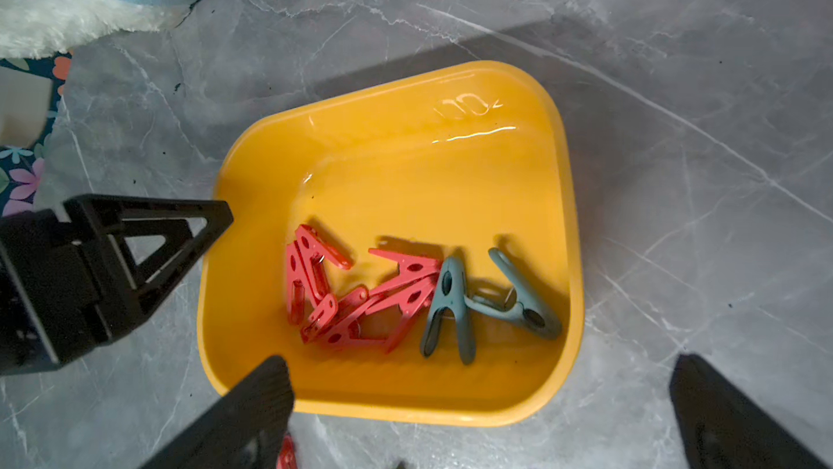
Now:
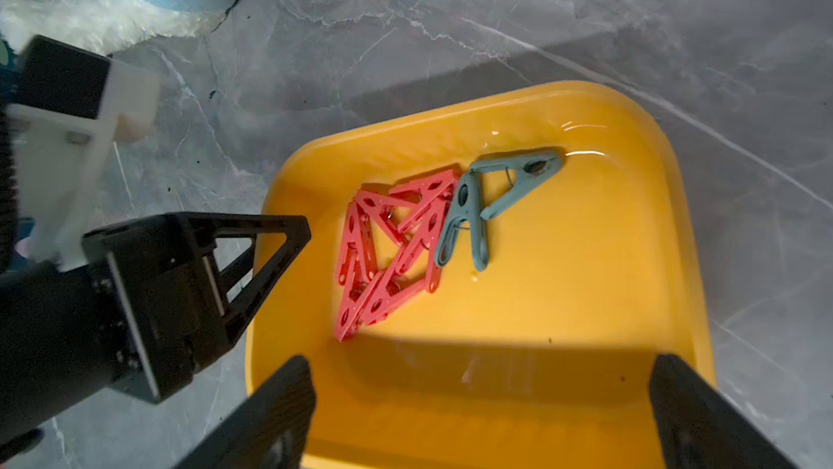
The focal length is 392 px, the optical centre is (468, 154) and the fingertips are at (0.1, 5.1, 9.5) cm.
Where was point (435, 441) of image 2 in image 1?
[377, 378]
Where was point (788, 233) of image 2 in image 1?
[693, 172]
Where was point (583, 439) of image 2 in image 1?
[498, 372]
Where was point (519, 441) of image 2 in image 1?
[444, 376]
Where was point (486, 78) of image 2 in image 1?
[439, 58]
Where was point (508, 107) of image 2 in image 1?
[434, 85]
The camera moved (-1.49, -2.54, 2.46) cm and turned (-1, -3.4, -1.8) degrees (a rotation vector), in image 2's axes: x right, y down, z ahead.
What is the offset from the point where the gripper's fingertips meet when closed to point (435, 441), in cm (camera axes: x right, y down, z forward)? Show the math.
Match in image 1: (377, 378)
Lens distortion: small
With the camera's turn undone = (377, 378) rotated by (1, 3.4, 1.8) degrees = (395, 364)
Parallax in y = 364 − 441 = -77 px
Pixels from centre = 364 − 154 = 210 px
Depth = (focal length × move down − pixels from centre × move ahead) / parallax = (392 × (-2.54) − 210 × 2.46) / (-77) = (-995.68 − 516.6) / (-77) = -1512.28 / (-77) = 19.6 cm
Right of the camera ≈ -1.7 cm
Down from the camera ≈ 13.4 cm
From the fingertips = (right, down, depth) − fingertips = (-1.7, 13.4, 19.6) − (0.1, 5.1, 9.5) = (-1.8, 8.3, 10.1) cm
Between the fingers? no
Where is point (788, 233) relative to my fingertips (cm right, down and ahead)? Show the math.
Match in image 1: (693, 172)
Lens distortion: small
With the camera's turn undone = (693, 172) rotated by (1, 3.4, 1.8) degrees = (724, 173)
Parallax in x = 724 − 788 = -64 px
Pixels from centre = 724 − 468 = 256 px
Depth = (focal length × move right − pixels from centre × move ahead) / parallax = (392 × (-1.49) − 256 × 2.46) / (-64) = (-584.08 − 629.76) / (-64) = -1213.84 / (-64) = 19.0 cm
Right of the camera ≈ 15.5 cm
Down from the camera ≈ 3.6 cm
From the fingertips = (right, down, depth) − fingertips = (15.5, 3.6, 19.0) − (0.1, 5.1, 9.5) = (15.4, -1.5, 9.5) cm
Between the fingers? no
